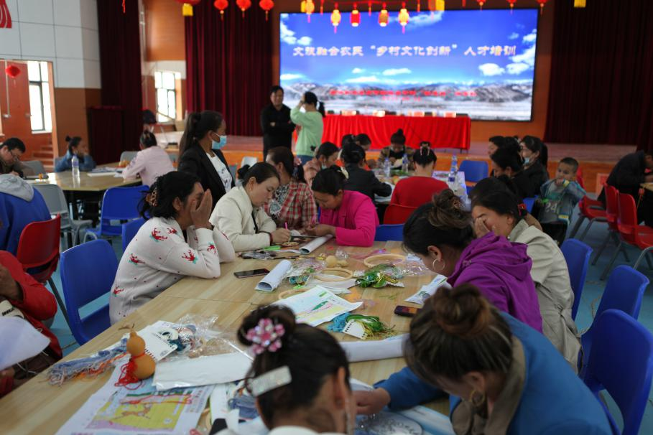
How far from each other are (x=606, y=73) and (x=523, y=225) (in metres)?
10.9

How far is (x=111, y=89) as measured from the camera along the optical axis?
34.3ft

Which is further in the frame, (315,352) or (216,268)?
(216,268)

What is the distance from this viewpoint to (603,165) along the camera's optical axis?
368 inches

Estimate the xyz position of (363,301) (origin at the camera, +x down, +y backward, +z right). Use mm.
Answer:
(329, -2113, 144)

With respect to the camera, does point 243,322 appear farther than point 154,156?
No

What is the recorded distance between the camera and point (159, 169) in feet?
17.8

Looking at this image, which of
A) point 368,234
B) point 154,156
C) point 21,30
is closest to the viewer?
point 368,234

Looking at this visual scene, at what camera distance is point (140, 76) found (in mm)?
11102

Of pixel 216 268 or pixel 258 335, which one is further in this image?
pixel 216 268

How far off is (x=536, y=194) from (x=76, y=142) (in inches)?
196

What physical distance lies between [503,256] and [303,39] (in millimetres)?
11720

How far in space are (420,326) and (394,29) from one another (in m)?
11.8

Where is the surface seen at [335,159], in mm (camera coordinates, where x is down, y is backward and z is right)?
(-550, -5109, 89)

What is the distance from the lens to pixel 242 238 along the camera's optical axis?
2.91 m

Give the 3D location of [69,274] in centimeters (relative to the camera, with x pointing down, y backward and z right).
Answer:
(24, -230, -110)

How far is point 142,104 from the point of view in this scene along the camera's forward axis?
468 inches

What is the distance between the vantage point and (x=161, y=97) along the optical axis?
1424 centimetres

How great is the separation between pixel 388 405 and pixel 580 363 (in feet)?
3.87

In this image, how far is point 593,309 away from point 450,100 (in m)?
8.61

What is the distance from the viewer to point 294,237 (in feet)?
10.4

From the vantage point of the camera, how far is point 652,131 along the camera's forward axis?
10016mm

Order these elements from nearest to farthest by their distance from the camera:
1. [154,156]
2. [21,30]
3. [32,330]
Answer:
[32,330]
[154,156]
[21,30]
